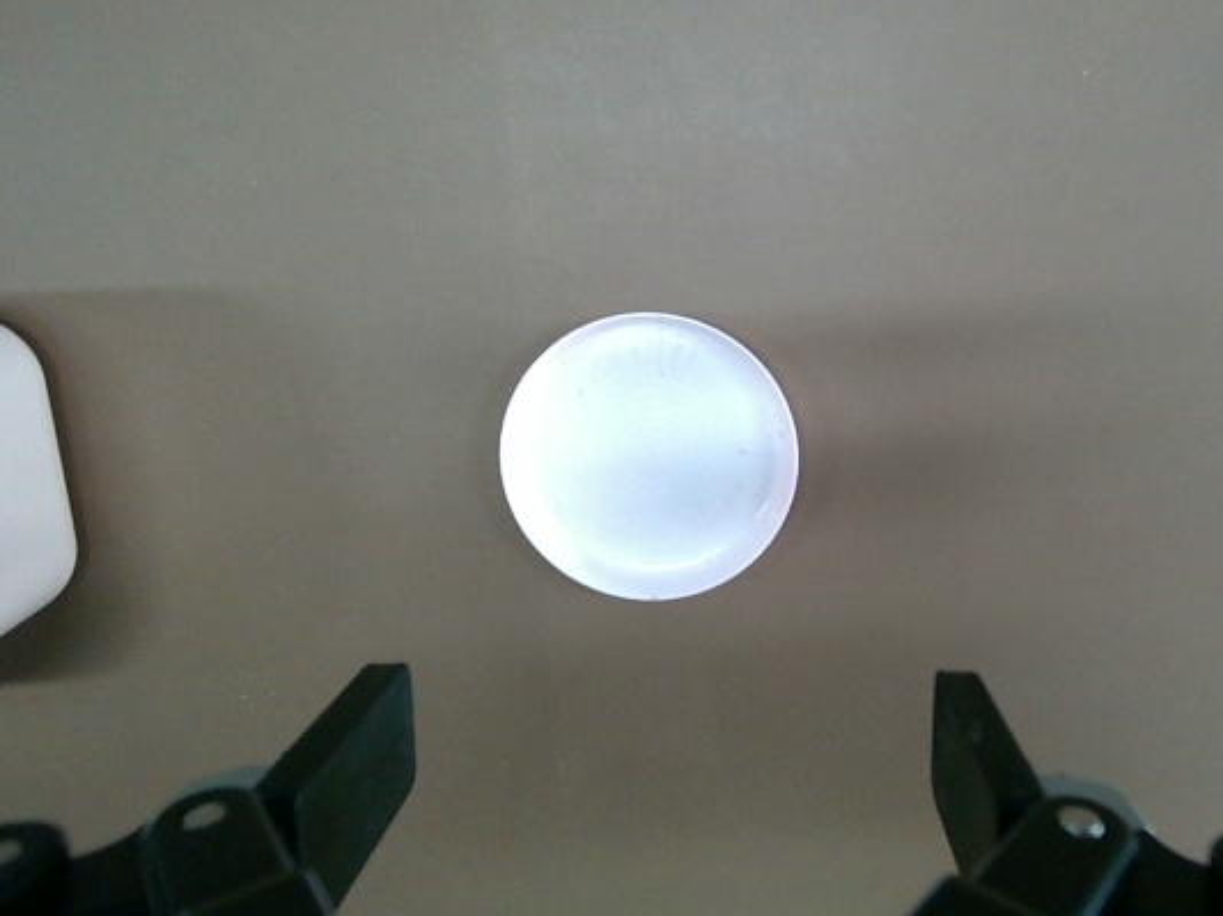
To fit around the pale plate @ (650, 455), the fingers should spread 18.7 cm.
